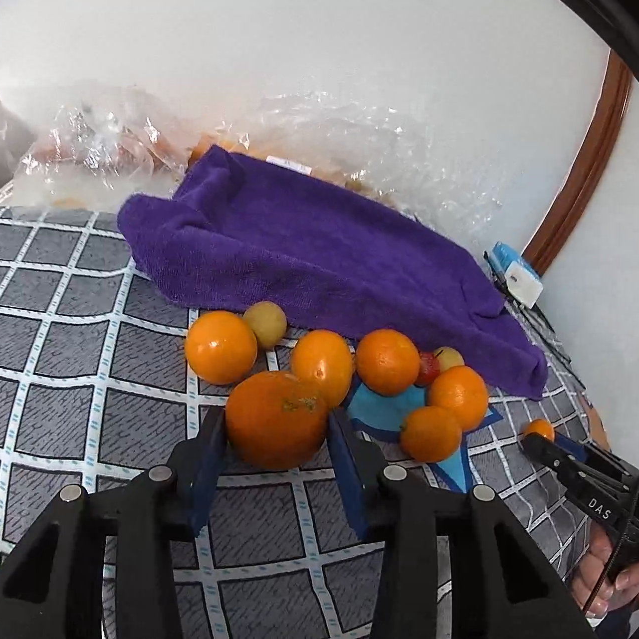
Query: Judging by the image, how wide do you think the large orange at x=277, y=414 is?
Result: Best guess: 38mm.
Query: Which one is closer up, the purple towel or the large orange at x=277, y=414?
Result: Pretty sure it's the large orange.
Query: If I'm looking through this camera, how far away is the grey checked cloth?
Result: The grey checked cloth sits about 112mm away.
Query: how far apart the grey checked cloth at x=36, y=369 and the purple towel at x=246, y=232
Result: ~182mm
